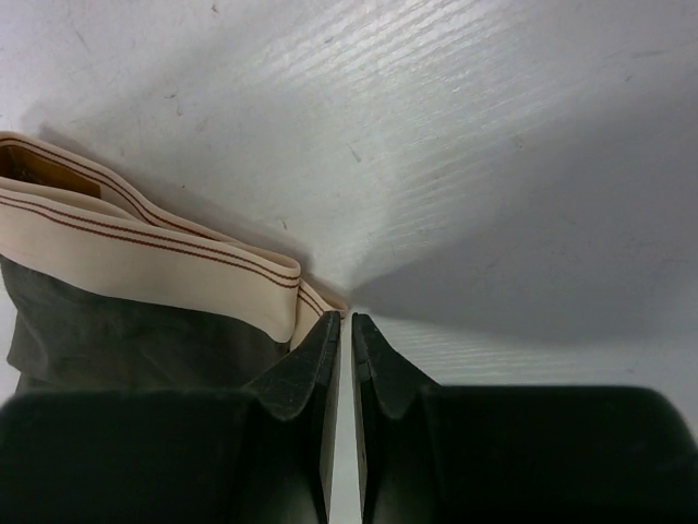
Prompt: What depth does the camera see the spot at pixel 254,209 at?
A) 87.1 centimetres
B) 48.9 centimetres
C) 27.5 centimetres
D) 15.4 centimetres
Response: D

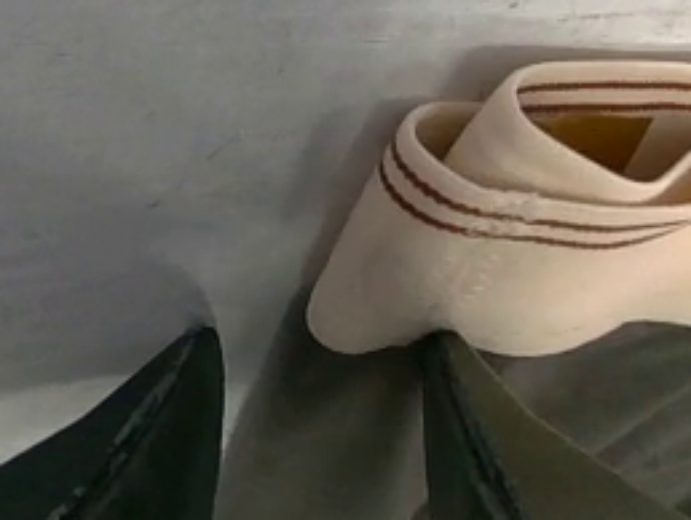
Prompt: What depth does the camera see the spot at pixel 620,54 at?
A) 14.1 centimetres
B) 9.7 centimetres
Response: A

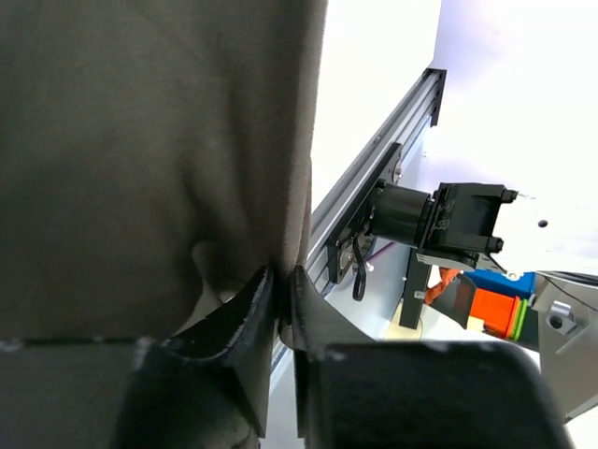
Prompt: What depth does the camera see the spot at pixel 35,42 at?
A) 3.6 centimetres
B) 5.1 centimetres
C) 7.1 centimetres
D) 10.0 centimetres
Response: D

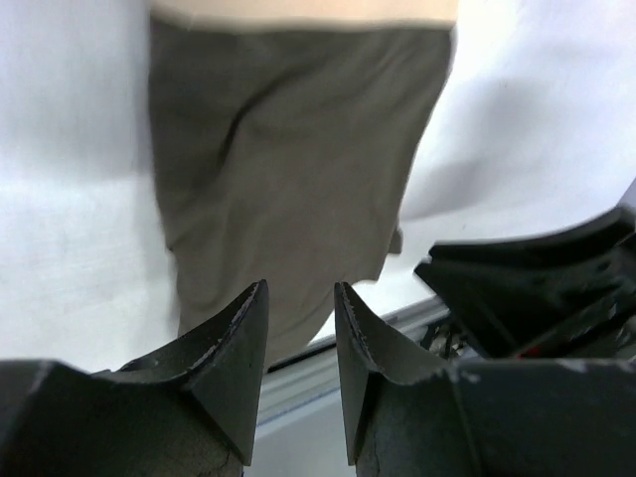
Prompt: What depth does the camera see the spot at pixel 331,303 at?
A) 51.0 centimetres
B) 31.1 centimetres
Response: B

